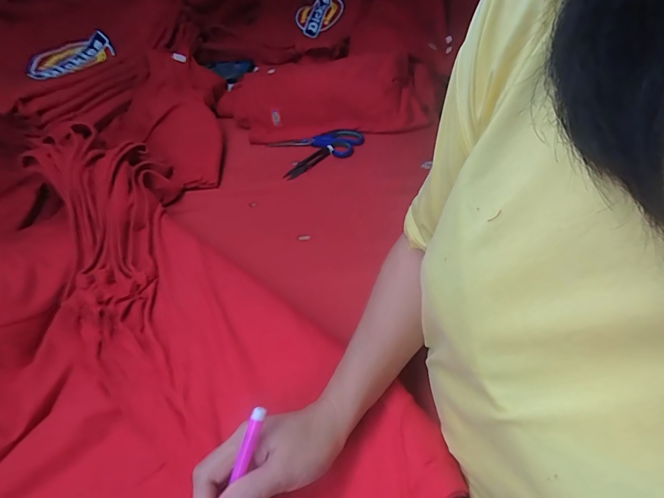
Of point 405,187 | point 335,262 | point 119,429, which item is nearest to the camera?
point 119,429

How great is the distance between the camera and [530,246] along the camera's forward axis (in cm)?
18.9

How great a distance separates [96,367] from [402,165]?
532mm

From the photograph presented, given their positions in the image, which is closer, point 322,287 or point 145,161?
point 322,287

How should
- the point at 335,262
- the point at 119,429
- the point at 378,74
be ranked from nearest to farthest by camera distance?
the point at 119,429
the point at 335,262
the point at 378,74

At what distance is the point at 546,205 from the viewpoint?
18.1 centimetres

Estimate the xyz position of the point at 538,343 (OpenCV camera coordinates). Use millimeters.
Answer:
(108, 49, 187)

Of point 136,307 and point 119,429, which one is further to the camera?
point 136,307

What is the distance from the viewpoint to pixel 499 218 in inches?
8.01

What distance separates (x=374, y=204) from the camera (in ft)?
1.95

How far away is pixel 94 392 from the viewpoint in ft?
1.28

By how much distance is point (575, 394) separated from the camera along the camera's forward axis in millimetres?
171

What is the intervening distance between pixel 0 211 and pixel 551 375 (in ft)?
2.61

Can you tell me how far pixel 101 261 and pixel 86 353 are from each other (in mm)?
119

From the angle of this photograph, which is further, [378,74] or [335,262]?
[378,74]

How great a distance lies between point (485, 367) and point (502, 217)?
90 mm

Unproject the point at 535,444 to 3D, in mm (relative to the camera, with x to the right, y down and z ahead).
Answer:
(106, 102, 187)

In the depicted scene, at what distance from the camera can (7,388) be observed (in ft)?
1.38

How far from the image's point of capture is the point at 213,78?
82.6 centimetres

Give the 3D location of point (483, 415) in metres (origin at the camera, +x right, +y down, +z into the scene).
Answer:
(0.096, 0.105, 0.227)

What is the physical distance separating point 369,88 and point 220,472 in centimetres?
65.5

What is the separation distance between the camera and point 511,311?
19.8 centimetres
